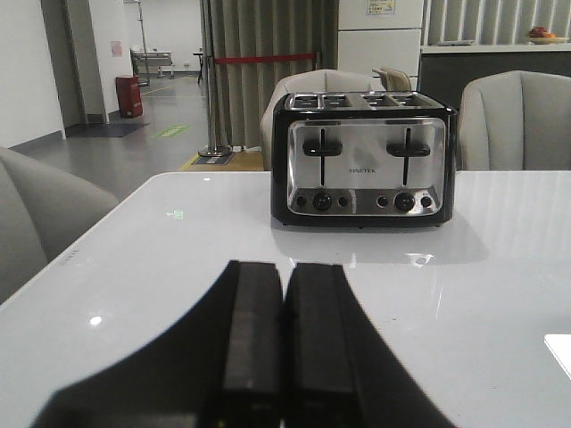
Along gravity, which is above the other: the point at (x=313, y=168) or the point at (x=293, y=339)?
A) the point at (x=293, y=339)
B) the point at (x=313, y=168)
A)
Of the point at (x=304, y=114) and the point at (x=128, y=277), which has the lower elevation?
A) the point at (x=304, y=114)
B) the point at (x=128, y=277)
B)
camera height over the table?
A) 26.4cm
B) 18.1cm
A)
